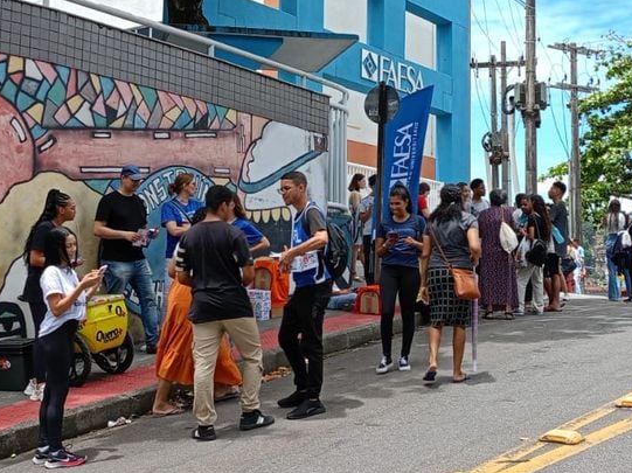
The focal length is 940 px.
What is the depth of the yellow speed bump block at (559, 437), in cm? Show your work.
Opposite edges: (540, 437), (584, 440)
Actual span ~ 26.5 cm
Span in pixels = sqrt((584 - 540)**2 + (440 - 437)**2) = 44 px
Depth = focal length * actual span / span in pixels = 940 * 26.5 / 44 = 566.1 cm
